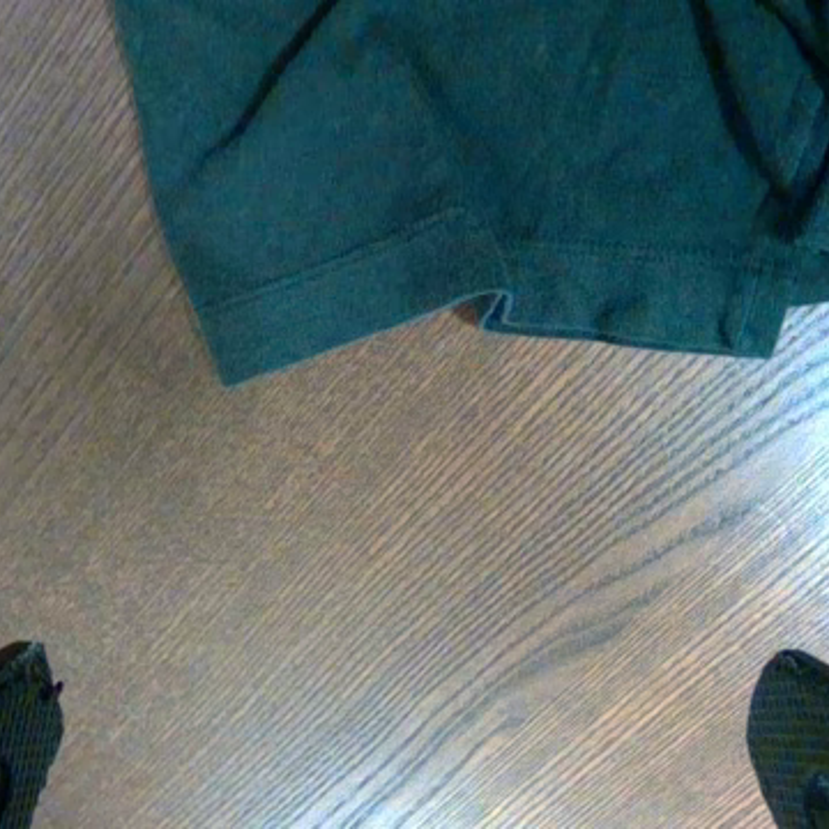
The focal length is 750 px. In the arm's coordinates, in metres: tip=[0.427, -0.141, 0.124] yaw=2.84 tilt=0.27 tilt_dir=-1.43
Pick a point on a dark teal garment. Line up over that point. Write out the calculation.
Dark teal garment: at (643, 171)
Spot straight below the gripper: (456, 448)
Gap right in the picture ≈ 0.047 m
Gap up in the picture ≈ 0.077 m
Picture right, in the arm's axes = (cos(yaw), sin(yaw)) = (cos(2.84), sin(2.84)) = (-0.955, 0.297)
Picture up, in the arm's axes = (-sin(yaw), cos(yaw)) = (-0.297, -0.955)
Move = gap right * picture right + gap up * picture up = 0.047 * (-0.955, 0.297) + 0.077 * (-0.297, -0.955) = (-0.068, -0.060) m
Goal = tip + move = (0.427, -0.141) + (-0.068, -0.060) = (0.359, -0.201) m
Distance to move = sqrt((-0.068)^2 + (-0.060)^2) = 0.091 m
Lined up before the move (within 0.02 m)? 0.091 >= 0.02, so no
